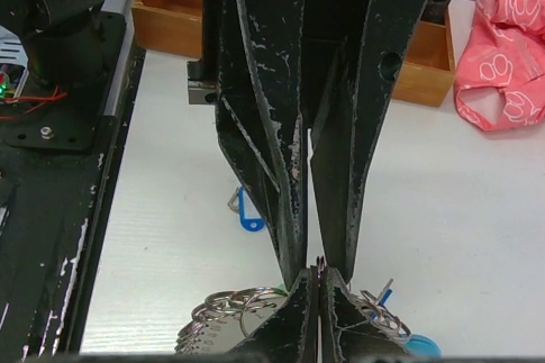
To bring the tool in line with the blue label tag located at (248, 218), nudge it left.
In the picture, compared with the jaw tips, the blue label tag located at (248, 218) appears higher.
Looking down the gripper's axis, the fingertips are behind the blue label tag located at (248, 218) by 6.5 in.
